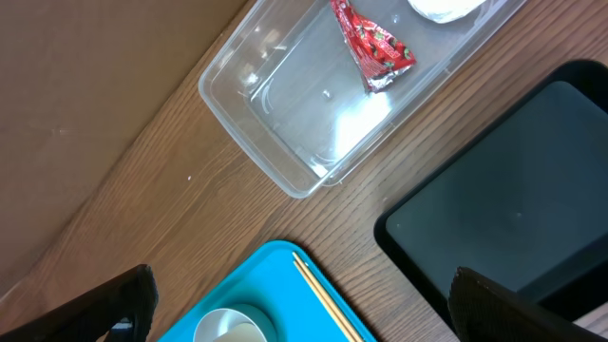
<question>Do I correct left or right to get aligned with the wooden chopstick at 324,300? Answer in JSON.</question>
<answer>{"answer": "right"}</answer>
<question>Quick one: depth of the red wrapper at 383,56 (inches)? Answer in JSON.</question>
<answer>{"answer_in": 14.2}</answer>
<question>How far does the red wrapper at 383,56 sit to either side of the jaws (inches)? Answer in JSON. Positive means right.</question>
<answer>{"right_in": 3.7}</answer>
<question>how much further forward from fingertips to the wooden chopstick at 324,300
Give it in inches. Answer in JSON.</question>
<answer>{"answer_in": 8.9}</answer>
